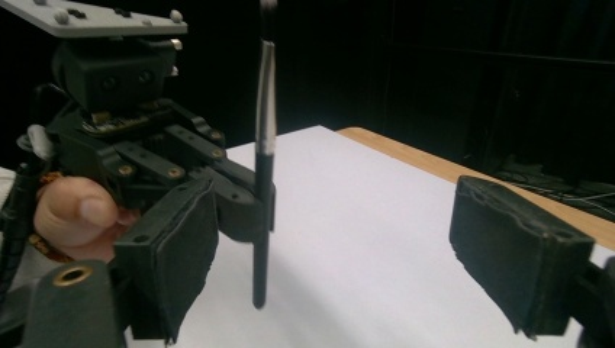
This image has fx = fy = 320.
What's nearer the camera in this picture, the point at 505,29 or the point at 373,171? Reply in plain English. The nearer to the camera, of the point at 505,29 and the point at 373,171, is the point at 373,171.
What's nearer the camera in this picture, the point at 358,64 or the point at 501,290? Reply in plain English. The nearer to the camera, of the point at 358,64 and the point at 501,290, is the point at 501,290.
What's nearer the camera in this picture, the point at 245,125 or the point at 411,245? Reply in plain English. The nearer to the camera, of the point at 245,125 and the point at 411,245, is the point at 411,245.
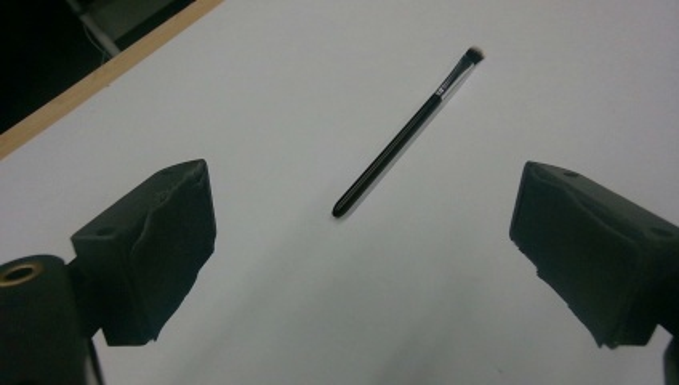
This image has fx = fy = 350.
What's nearer the camera in this picture, the brush at 407,133 or the point at 117,334? Reply in plain English. The nearer to the camera, of the brush at 407,133 and the point at 117,334, is the point at 117,334.
What's nearer the camera in this picture, the point at 221,201 or the point at 516,324? Reply in plain English. The nearer to the camera, of the point at 221,201 and the point at 516,324, is the point at 516,324.
